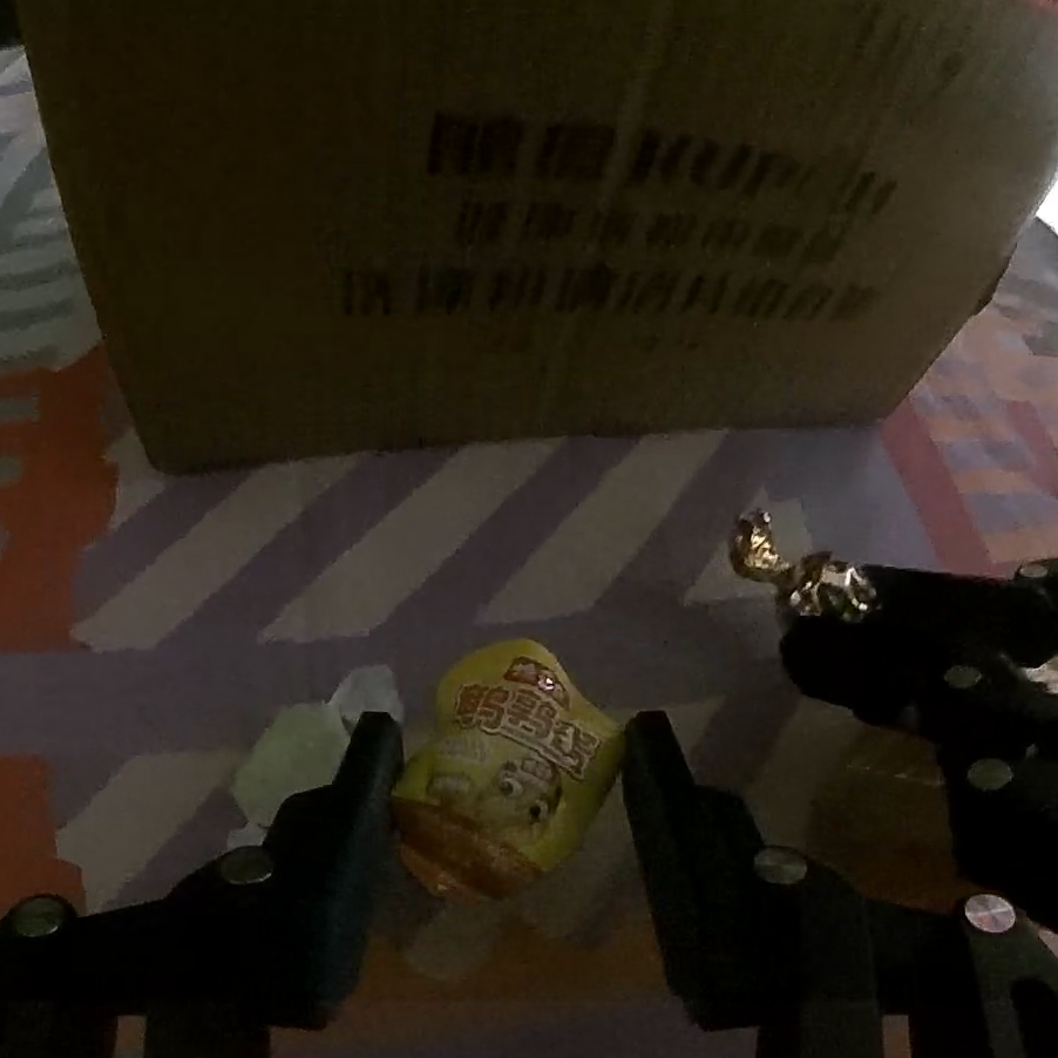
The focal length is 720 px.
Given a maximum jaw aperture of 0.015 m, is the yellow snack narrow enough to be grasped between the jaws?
No.
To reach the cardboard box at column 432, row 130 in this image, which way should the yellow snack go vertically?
Up.
